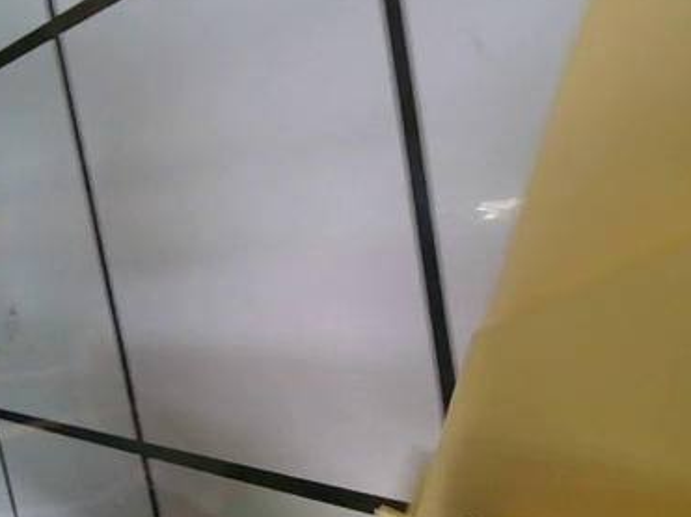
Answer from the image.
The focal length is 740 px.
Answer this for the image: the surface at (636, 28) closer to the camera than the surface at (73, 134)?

yes

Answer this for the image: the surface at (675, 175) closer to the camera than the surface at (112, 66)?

yes

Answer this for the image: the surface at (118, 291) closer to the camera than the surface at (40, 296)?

yes

